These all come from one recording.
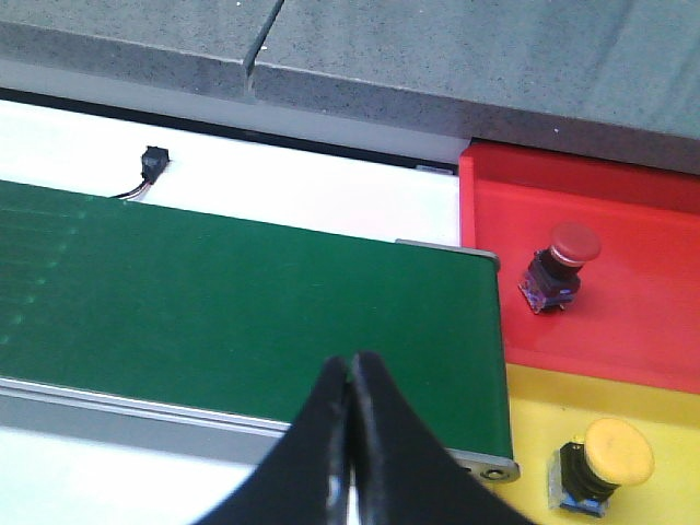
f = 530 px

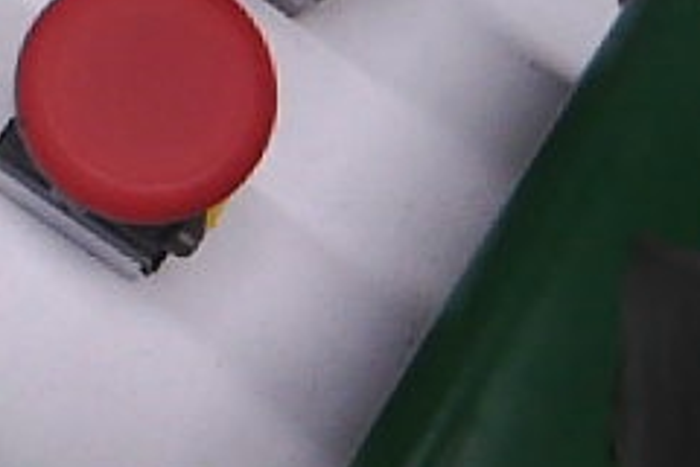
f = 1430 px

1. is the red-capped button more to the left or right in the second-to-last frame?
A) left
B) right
B
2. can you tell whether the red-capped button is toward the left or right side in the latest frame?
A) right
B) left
B
